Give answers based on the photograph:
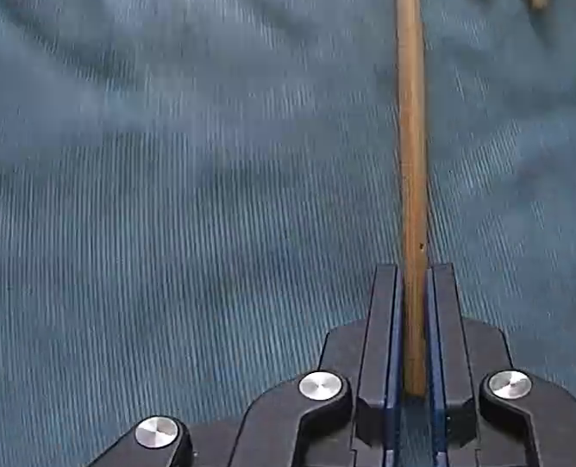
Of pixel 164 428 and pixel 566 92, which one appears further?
pixel 566 92

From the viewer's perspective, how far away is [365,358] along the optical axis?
90 millimetres

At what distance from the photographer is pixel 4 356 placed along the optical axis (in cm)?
11.1

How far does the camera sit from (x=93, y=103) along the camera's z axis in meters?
0.13

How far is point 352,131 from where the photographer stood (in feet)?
0.46

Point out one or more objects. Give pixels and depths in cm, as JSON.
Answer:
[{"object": "blue cloth", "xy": [118, 84], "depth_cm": 13.3}]

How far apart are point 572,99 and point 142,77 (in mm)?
135

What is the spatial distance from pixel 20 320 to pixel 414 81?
0.408ft

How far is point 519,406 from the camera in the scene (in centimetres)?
7.0

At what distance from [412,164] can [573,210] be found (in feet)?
0.17

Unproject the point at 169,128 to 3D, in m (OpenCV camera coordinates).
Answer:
(-0.031, -0.026, 0.132)

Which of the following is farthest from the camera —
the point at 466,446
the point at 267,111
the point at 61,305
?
the point at 267,111

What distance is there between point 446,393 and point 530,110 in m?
0.11

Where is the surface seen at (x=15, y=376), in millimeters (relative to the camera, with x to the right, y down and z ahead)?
(-66, 35, 110)

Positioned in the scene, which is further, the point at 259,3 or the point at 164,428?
the point at 259,3

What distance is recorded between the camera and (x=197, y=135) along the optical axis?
0.435 feet

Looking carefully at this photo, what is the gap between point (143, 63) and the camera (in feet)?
0.44

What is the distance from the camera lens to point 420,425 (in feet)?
0.40
